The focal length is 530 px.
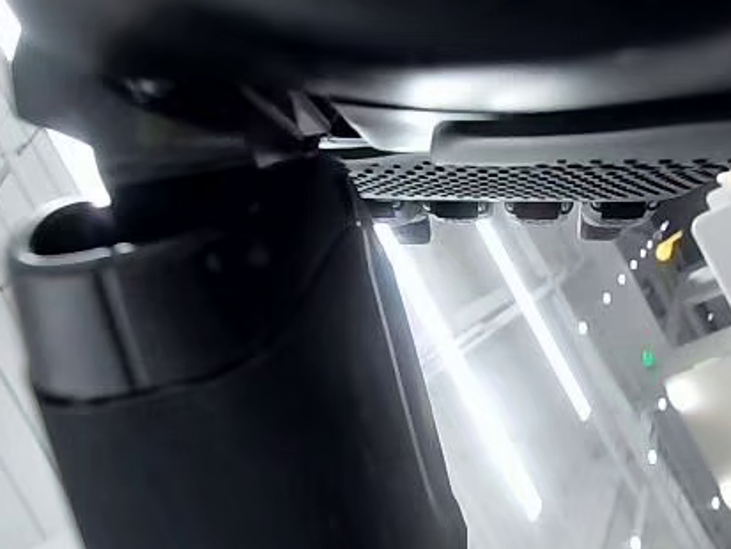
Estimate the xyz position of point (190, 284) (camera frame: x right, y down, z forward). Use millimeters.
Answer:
(-17, 1, 58)

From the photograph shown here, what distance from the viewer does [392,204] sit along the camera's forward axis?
0.12 metres

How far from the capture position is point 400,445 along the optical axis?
0.07 metres

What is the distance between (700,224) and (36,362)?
129.9 centimetres

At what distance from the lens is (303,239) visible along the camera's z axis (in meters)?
0.06

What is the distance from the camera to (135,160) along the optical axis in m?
0.06

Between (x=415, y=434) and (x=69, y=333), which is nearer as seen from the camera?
(x=69, y=333)

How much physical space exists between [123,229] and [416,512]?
0.173ft

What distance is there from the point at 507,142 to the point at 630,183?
40 mm

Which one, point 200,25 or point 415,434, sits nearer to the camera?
point 200,25

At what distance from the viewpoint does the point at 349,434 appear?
0.07 meters

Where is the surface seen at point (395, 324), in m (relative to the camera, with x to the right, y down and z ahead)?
(0.005, 0.008, 0.080)

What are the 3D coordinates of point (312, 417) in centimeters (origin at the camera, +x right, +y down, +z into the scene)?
(-0.6, 1.7, 6.2)

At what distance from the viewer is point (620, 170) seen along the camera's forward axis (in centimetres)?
8.0

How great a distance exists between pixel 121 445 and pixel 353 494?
0.085 feet

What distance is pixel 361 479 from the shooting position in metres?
0.07

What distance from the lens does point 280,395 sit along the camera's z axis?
6.1cm

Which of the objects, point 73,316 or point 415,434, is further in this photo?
point 415,434

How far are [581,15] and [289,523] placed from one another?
5.9 cm

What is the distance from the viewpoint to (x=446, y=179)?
93 mm
